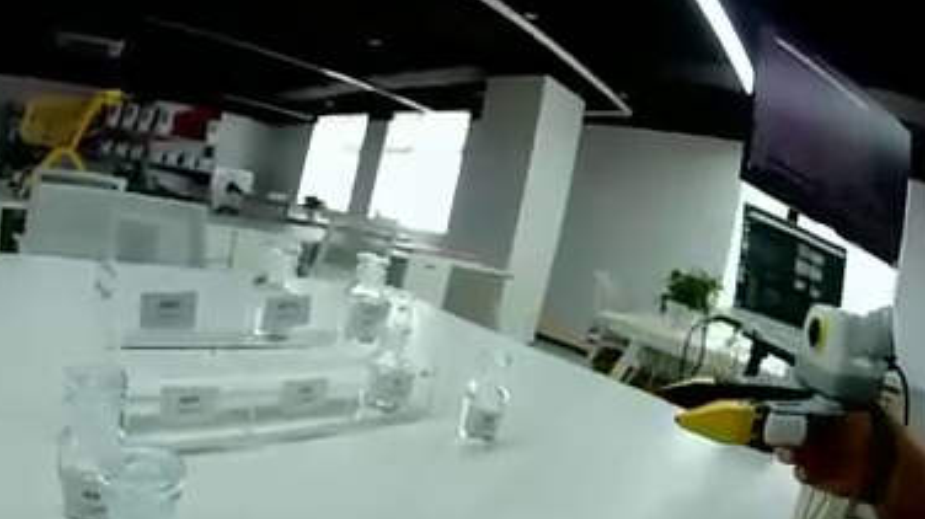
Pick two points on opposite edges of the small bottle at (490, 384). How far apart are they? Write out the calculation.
Physical span ~ 9.2 cm
Opposite edges: (473, 438), (502, 351)
Apparent span = sqrt((502 - 473)**2 + (438 - 351)**2) = 92 px
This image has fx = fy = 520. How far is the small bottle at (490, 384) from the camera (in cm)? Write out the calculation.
Depth = focal length * physical span / apparent span = 520 * 9.2 / 92 = 52.0 cm
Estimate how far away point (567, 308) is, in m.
5.239
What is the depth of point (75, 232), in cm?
100.5
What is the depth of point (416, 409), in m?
0.562
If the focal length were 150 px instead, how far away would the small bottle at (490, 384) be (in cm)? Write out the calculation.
Depth = focal length * physical span / apparent span = 150 * 9.2 / 92 = 15.0 cm
